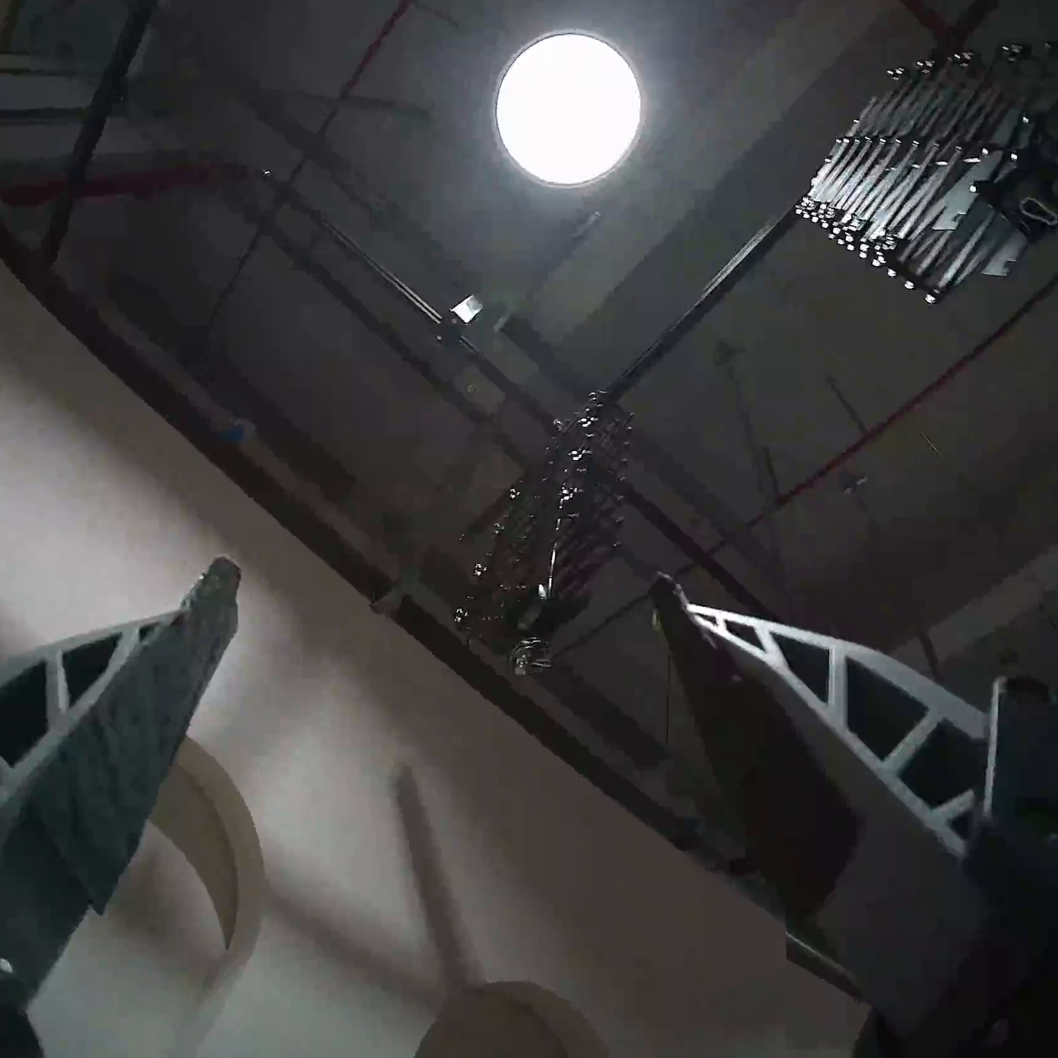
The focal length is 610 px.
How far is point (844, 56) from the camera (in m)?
2.471
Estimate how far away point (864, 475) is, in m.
3.626
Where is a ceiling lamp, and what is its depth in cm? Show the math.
Position in the image: (566, 110)
Edges: (568, 31), (568, 188)
Size in the image = 188 - 31 = 157 px
True size: about 43.9 cm
Distance from the camera = focal length * true size / size in the image = 610 * 43.9 / 157 = 170.6 cm
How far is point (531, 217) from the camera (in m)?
3.192
